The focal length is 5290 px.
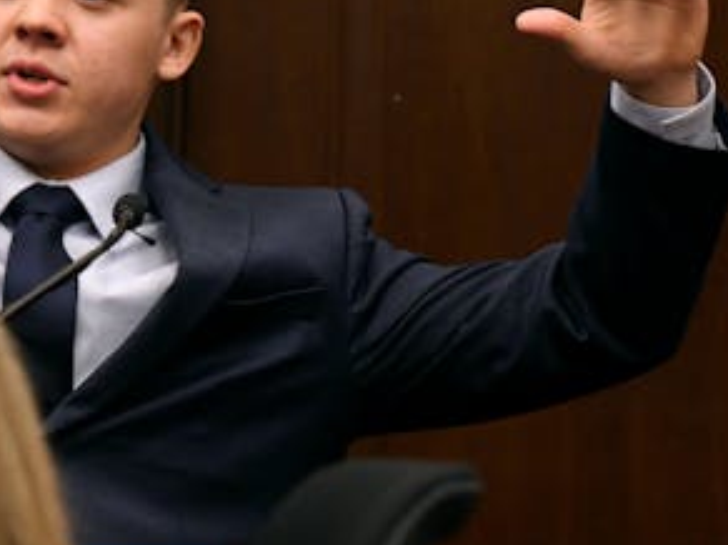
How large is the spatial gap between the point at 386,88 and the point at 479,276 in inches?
61.3

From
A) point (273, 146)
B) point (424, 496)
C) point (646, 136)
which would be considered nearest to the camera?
point (424, 496)

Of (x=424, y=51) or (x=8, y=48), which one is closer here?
(x=8, y=48)

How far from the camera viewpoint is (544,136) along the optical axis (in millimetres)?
6851

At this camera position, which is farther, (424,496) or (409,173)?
(409,173)

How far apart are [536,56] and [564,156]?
134 millimetres

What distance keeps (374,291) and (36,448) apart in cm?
284

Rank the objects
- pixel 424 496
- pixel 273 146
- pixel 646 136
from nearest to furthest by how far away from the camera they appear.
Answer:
pixel 424 496 < pixel 646 136 < pixel 273 146

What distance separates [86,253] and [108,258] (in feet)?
0.99

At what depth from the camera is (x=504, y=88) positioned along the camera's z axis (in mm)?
6848

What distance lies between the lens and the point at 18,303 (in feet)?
14.3

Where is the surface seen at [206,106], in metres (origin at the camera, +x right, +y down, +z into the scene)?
(-0.20, -0.21, 6.77)

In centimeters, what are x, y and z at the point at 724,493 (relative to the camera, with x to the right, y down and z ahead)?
(46, 28, 683)

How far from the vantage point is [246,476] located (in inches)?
196

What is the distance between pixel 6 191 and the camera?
515 centimetres

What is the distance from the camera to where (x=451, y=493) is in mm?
2052

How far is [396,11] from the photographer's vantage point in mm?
6850

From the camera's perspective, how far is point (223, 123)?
6781 millimetres

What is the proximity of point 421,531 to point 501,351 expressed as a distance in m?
3.20

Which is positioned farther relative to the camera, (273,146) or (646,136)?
(273,146)

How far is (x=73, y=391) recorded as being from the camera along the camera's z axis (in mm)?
4898

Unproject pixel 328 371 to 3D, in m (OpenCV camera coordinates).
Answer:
(-0.03, 0.10, 5.13)

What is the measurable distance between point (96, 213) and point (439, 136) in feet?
5.80
